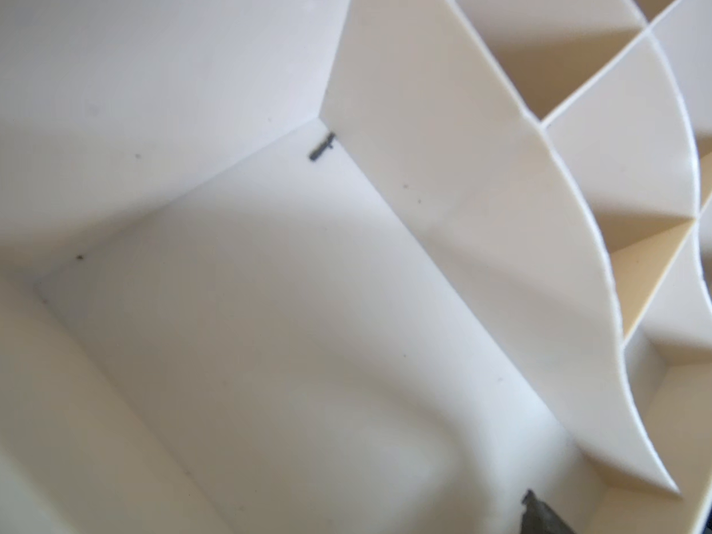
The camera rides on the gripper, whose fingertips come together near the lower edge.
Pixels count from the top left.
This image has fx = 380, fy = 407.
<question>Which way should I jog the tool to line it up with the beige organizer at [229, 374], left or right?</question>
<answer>left</answer>
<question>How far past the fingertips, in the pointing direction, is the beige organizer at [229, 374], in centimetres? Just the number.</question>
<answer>1.0</answer>
